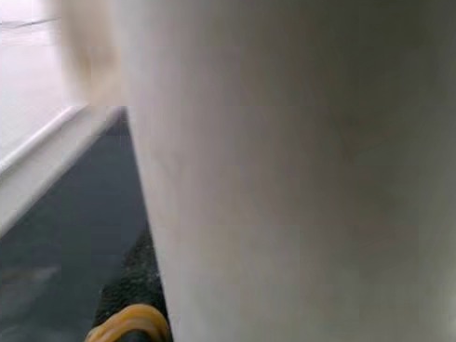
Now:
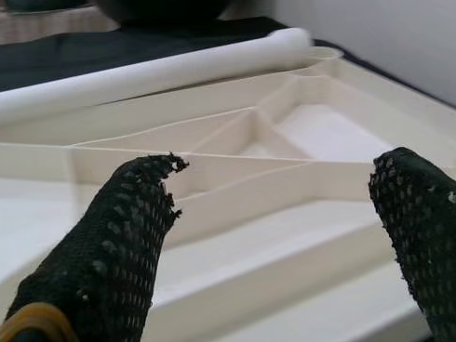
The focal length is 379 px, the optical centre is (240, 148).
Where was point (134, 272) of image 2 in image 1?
on the gripper
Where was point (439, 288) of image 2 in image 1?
on the gripper
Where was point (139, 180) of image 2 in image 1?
on the gripper
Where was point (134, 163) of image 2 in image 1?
on the gripper
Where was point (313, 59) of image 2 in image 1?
out of view
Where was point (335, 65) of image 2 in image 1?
out of view
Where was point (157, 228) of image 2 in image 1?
on the gripper
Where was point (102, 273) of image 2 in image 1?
on the gripper
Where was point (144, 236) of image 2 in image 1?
on the gripper
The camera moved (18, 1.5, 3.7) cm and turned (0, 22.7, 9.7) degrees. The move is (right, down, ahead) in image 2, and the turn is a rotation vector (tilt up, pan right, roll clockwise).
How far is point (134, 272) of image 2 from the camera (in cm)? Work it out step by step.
Same point in image 1: it moves with the camera, so can't triangulate
Depth by eye ≈ 7.1 cm
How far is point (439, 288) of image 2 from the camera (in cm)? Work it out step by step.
Same point in image 1: it moves with the camera, so can't triangulate
Depth by eye ≈ 7.1 cm
